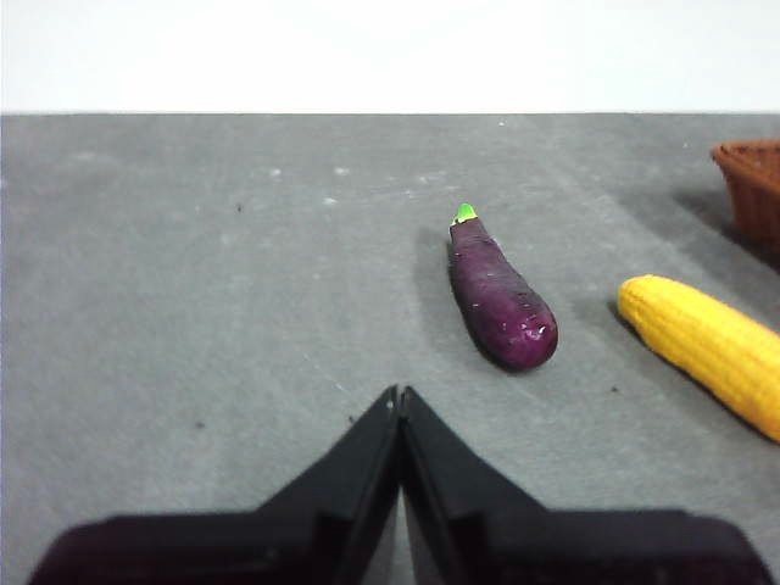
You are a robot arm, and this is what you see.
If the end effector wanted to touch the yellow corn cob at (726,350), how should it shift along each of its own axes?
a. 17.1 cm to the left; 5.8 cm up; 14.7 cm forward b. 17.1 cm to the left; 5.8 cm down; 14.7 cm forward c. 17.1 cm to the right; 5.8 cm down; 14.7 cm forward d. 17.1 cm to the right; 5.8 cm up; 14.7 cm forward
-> c
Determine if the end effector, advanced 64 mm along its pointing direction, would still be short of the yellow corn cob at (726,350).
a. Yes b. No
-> a
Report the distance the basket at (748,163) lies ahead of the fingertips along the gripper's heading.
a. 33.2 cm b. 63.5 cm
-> a
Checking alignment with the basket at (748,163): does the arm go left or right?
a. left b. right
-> b
